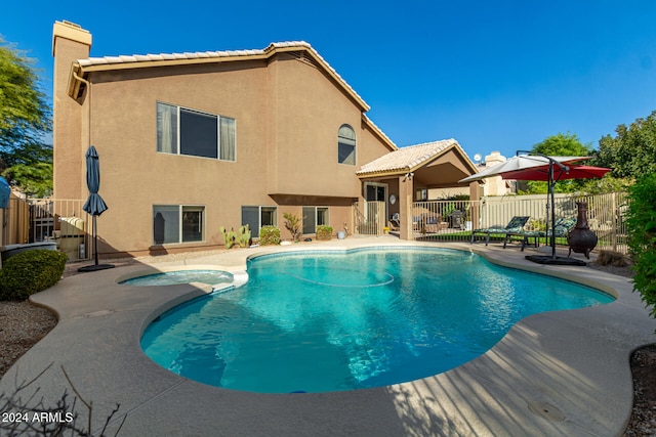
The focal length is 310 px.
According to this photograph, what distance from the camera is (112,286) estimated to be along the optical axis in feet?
20.1

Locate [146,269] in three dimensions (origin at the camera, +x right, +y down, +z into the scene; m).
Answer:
(-4.65, 1.31, 7.82)

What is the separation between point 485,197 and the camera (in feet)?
76.1

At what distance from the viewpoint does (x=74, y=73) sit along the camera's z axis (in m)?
9.77

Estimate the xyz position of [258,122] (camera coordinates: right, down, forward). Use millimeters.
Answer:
(-3108, -4328, 13734)

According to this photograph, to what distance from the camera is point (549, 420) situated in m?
2.09

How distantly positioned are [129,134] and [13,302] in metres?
6.83

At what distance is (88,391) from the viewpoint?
8.09 feet

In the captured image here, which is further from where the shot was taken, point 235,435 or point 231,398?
point 231,398

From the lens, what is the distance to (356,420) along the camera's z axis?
2.10 metres

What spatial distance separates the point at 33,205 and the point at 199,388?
11.8 meters

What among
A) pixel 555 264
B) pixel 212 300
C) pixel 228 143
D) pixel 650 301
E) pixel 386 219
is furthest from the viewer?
pixel 386 219

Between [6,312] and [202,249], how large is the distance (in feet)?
24.0

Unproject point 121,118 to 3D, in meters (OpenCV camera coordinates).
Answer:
(-6.91, -3.36, 10.23)

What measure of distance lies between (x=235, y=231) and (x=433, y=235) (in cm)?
1034

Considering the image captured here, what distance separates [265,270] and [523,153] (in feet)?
28.9

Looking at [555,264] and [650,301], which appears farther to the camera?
[555,264]

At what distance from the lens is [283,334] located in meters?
4.58

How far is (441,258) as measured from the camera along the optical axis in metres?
11.2

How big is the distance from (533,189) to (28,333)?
33935 millimetres

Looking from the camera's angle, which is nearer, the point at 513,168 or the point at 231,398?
the point at 231,398

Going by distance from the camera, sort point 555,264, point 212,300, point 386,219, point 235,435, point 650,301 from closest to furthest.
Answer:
point 235,435
point 650,301
point 212,300
point 555,264
point 386,219

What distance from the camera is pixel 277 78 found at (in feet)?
44.9
